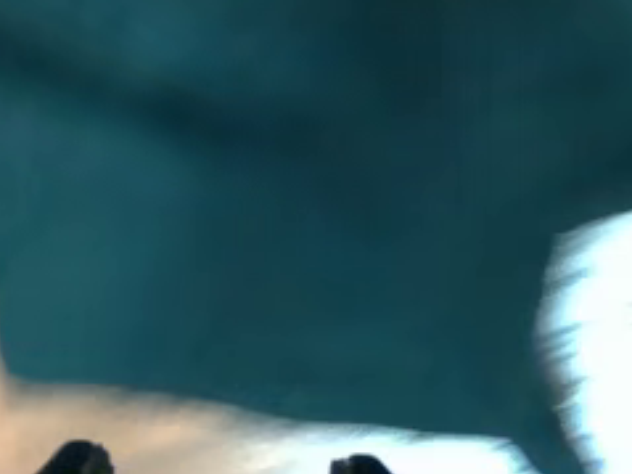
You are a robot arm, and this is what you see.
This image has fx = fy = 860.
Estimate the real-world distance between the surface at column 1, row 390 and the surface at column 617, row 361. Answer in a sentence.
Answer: The surface at column 1, row 390 and the surface at column 617, row 361 are 6.2 inches apart.
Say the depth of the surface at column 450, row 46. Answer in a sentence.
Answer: In this image, the depth of the surface at column 450, row 46 is roughly 7.2 inches.
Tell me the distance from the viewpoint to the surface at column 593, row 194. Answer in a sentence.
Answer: Seen from the camera, the surface at column 593, row 194 lies at a depth of 7.5 inches.
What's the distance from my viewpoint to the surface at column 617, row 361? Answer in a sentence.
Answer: Relative to the camera, the surface at column 617, row 361 sits at a depth of 8.0 inches.
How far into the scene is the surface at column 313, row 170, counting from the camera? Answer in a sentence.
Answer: The range from the camera to the surface at column 313, row 170 is 7.7 inches.
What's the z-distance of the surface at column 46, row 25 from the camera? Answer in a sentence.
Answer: In camera coordinates, the surface at column 46, row 25 has a depth of 7.5 inches.
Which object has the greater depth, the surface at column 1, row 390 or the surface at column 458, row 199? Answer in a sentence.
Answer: Of the surface at column 1, row 390 and the surface at column 458, row 199, the one farther from the camera is the surface at column 1, row 390.
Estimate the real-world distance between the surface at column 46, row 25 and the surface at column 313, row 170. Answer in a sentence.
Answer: The real-world distance between the surface at column 46, row 25 and the surface at column 313, row 170 is approximately 2.8 inches.
